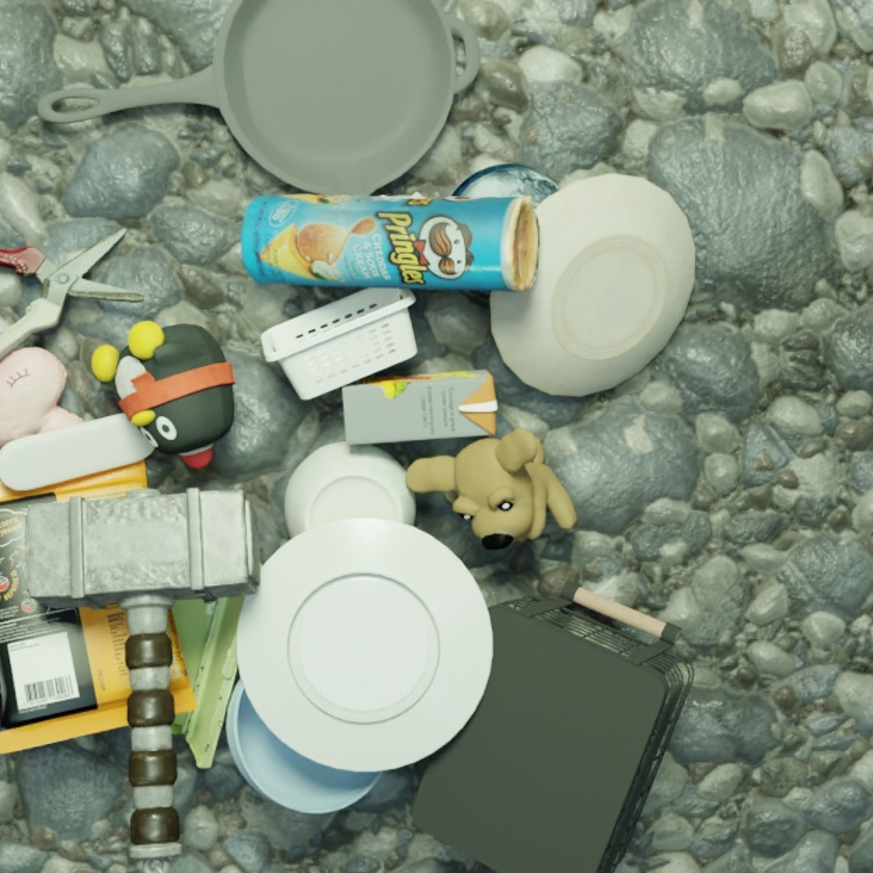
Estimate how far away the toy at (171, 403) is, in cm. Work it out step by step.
Edge pixels: (102, 345), (199, 469)
Real size: about 12.8 cm
Apparent size = sqrt((199 - 102)^2 + (469 - 345)^2) = 157 px
Focal length: about 1290 px
Depth = focal length * real size / apparent size = 1290 * 12.8 / 157 = 105.2 cm
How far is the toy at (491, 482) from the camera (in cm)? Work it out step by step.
Edge pixels: (409, 488), (543, 451)
Real size: about 11.6 cm
Apparent size = sqrt((543 - 409)^2 + (488 - 451)^2) = 139 px
Depth = focal length * real size / apparent size = 1290 * 11.6 / 139 = 107.7 cm
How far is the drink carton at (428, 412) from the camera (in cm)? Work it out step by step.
Edge pixels: (343, 413), (496, 402)
Real size: about 12.8 cm
Apparent size = sqrt((496 - 343)^2 + (413 - 402)^2) = 153 px
Depth = focal length * real size / apparent size = 1290 * 12.8 / 153 = 107.9 cm
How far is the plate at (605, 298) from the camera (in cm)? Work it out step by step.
Edge pixels: (592, 176), (592, 394)
Real size: about 17.9 cm
Apparent size = 394 - 176 = 218 px
Depth = focal length * real size / apparent size = 1290 * 17.9 / 218 = 105.9 cm
